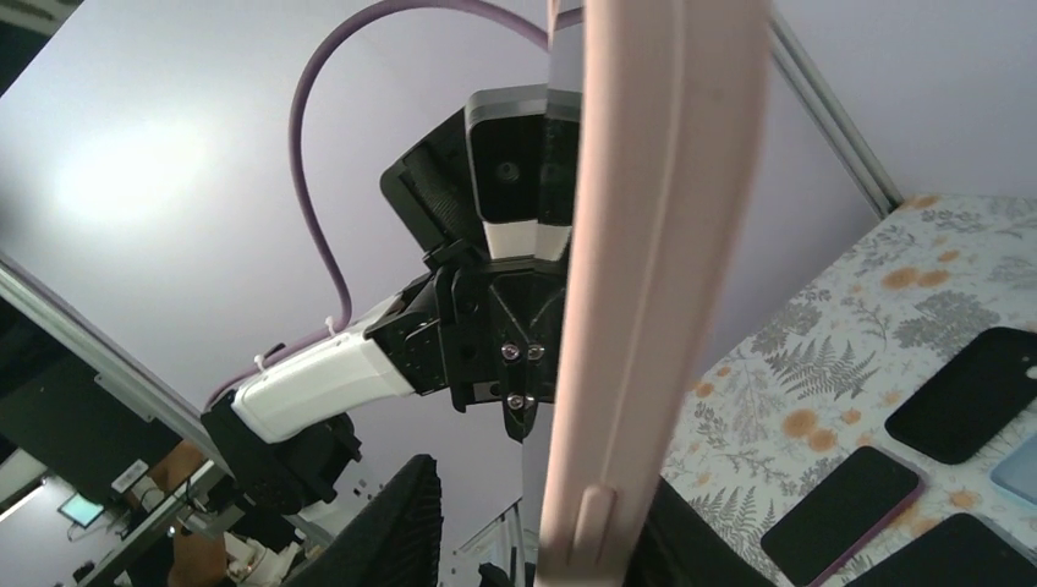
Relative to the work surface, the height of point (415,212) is 464 millimetres.
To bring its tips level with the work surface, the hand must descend 414 millimetres.
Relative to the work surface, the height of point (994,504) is 0 millimetres.
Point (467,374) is 400 millimetres above the work surface.
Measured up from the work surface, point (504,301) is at 419 millimetres.
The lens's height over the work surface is 462 millimetres.
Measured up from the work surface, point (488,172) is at 456 millimetres.
